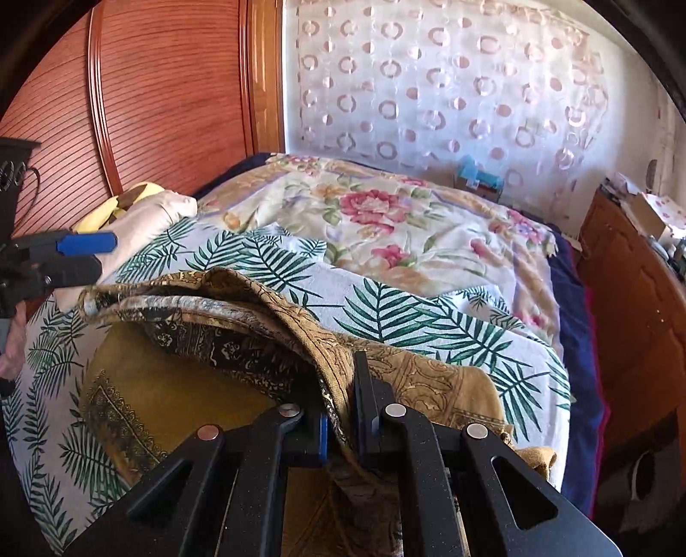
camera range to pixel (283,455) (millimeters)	62
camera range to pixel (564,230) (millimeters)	1252
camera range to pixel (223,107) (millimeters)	779
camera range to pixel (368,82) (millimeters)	1303
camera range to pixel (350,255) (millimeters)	610
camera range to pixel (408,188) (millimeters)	921
